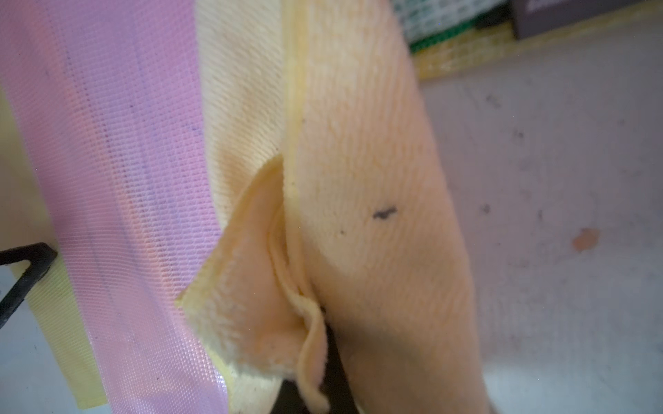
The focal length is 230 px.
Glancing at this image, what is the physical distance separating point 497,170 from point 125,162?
167 millimetres

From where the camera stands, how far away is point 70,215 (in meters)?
0.159

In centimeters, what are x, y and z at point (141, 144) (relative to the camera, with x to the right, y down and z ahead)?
(-9.1, -2.9, 11.5)

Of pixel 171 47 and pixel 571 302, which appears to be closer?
pixel 571 302

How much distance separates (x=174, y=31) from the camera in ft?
0.308

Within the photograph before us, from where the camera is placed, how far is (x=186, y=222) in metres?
0.115

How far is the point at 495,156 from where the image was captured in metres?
0.072

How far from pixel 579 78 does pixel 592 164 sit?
0.022 meters

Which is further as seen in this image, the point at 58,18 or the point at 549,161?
the point at 58,18

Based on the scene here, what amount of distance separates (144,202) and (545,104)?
0.559 ft

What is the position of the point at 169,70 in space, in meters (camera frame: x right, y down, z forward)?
(-0.066, -0.054, 0.099)

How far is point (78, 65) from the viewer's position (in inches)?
4.75

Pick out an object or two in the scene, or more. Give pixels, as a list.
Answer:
- pale yellow cloth [359, 144]

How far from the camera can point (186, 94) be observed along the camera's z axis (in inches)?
3.85

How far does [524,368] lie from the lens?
83 mm

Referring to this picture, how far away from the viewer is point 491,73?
0.066 meters

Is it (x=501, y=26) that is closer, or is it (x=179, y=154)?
(x=501, y=26)

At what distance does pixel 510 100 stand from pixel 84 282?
0.271 metres
